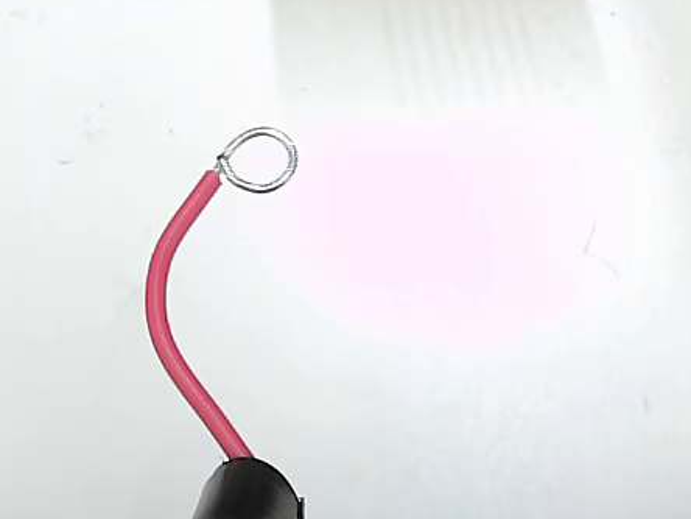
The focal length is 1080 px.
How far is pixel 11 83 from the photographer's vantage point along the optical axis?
0.28m

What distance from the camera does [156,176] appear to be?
27.0cm

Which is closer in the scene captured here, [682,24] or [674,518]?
[674,518]

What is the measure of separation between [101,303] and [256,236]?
0.136 ft

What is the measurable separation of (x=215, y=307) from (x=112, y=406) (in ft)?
0.11

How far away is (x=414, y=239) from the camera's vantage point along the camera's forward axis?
10.36 inches

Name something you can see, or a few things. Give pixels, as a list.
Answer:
- silvery ring terminal [263, 162]
- thin red wire [159, 320]

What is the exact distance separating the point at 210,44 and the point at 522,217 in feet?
0.32

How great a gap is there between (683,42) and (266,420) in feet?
0.52

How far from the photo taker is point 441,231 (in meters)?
0.26

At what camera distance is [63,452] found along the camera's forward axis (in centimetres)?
23.9

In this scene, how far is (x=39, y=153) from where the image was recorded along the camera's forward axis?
27.3 cm

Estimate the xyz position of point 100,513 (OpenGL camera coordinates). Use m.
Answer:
(-0.056, -0.058, -0.233)

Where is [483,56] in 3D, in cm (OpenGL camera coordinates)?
(3.7, 5.5, -28.7)

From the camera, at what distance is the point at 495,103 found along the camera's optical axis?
0.28 metres

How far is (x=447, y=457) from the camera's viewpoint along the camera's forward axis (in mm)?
240
